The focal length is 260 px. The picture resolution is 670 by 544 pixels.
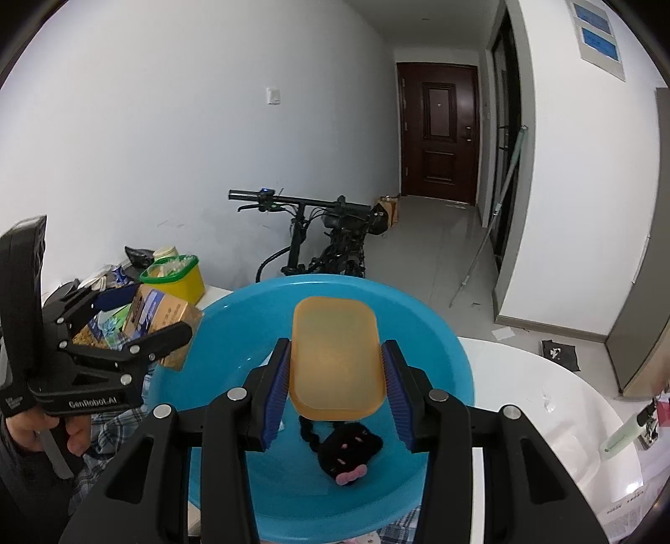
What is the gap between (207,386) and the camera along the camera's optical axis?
0.288 meters

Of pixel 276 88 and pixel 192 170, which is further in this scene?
pixel 276 88

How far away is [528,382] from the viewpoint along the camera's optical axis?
0.924 feet

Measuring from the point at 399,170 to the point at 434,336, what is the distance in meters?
3.868

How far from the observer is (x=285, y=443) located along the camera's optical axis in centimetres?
25.5

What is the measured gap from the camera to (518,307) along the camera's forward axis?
4.141 feet

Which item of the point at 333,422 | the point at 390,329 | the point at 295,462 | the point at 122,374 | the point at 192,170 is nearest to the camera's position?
the point at 122,374

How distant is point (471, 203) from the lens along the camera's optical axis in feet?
11.102

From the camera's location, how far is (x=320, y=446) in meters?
0.234

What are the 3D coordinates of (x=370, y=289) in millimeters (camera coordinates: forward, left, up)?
(358, -52, -13)

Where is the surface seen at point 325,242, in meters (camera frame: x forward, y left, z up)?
(1.864, 0.061, 0.269)

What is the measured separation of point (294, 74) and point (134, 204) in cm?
112.0

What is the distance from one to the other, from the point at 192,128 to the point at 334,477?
40.95 inches

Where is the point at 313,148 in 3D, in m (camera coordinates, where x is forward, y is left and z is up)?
(1.476, 0.124, 0.826)

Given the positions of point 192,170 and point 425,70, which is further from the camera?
point 425,70

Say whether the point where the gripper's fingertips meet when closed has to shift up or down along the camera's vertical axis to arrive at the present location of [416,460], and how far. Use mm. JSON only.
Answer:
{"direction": "down", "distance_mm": 120}

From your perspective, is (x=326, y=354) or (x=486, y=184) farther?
(x=486, y=184)

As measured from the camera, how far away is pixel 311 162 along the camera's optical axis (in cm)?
148.9

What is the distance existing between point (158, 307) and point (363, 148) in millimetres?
2407

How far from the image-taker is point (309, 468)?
22.6 centimetres

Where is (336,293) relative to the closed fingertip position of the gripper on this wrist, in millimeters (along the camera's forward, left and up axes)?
(249, -4, 17)

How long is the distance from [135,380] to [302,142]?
1.520m

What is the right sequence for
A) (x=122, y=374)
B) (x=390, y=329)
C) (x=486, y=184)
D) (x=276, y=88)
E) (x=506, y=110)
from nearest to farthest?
(x=122, y=374) → (x=390, y=329) → (x=276, y=88) → (x=506, y=110) → (x=486, y=184)

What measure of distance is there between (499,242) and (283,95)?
2.136m

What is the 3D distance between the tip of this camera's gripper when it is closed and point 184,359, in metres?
0.121

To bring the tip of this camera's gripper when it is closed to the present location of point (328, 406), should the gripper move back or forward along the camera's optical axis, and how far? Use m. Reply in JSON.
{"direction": "back", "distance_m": 0.028}

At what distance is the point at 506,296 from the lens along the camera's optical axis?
1271mm
